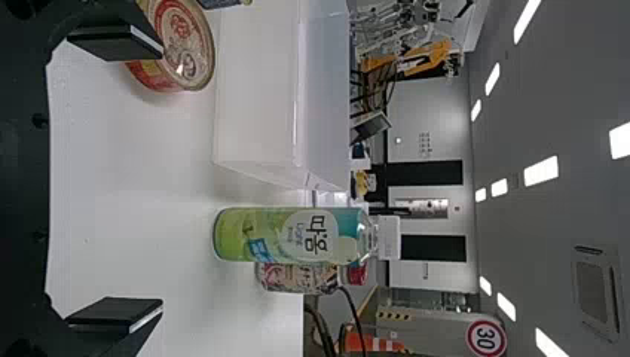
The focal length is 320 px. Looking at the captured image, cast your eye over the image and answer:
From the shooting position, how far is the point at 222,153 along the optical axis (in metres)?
0.316

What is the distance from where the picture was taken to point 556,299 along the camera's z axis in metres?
3.977

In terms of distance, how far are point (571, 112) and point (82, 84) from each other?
436.8 centimetres

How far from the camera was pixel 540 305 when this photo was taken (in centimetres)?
443.7

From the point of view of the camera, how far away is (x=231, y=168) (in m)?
0.344

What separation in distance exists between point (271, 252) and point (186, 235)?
0.075 m

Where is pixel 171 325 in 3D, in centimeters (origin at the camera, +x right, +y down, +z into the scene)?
(-12.0, 11.9, 25.8)

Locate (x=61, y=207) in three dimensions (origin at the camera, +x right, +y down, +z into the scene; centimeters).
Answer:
(-14.3, 1.7, 17.7)

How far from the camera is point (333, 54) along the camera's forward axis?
22.16 inches

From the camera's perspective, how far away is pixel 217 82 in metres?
0.326

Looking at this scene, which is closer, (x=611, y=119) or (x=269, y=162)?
(x=269, y=162)

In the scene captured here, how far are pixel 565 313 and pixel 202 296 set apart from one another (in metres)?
4.879

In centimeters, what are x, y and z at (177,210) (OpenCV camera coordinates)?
(-11.9, 2.8, 26.9)

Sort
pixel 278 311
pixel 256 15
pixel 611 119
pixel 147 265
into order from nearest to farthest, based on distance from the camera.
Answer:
pixel 147 265
pixel 256 15
pixel 278 311
pixel 611 119

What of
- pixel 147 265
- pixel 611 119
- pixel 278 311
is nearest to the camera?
pixel 147 265

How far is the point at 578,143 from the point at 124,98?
4.252 metres

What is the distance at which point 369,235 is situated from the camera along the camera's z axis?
284mm

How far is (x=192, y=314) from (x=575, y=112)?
4.241 meters

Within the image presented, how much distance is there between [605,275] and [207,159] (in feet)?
13.357

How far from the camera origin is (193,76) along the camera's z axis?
0.801 ft

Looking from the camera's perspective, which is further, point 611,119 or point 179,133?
point 611,119

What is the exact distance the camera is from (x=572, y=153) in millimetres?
3471

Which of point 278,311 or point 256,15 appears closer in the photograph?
point 256,15
